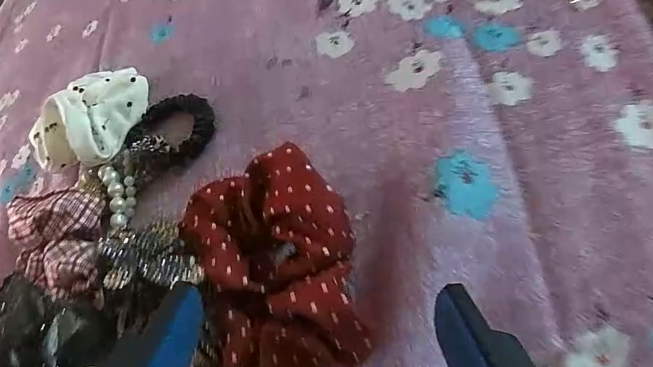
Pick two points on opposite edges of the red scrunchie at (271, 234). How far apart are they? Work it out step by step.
Physical span ≈ 5.3 cm
Edges: (210, 285), (350, 255)
Span in pixels = √((350 - 210)² + (285 - 255)²) = 143 px
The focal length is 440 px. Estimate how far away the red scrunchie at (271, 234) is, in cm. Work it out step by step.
Distance = focal length × physical span / span in pixels = 440 × 5.3 / 143 = 16.3 cm
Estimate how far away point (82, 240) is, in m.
0.202
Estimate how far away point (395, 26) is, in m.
0.218
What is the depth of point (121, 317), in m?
0.151
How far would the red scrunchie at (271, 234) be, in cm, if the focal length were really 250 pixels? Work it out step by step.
Distance = focal length × physical span / span in pixels = 250 × 5.3 / 143 = 9.3 cm
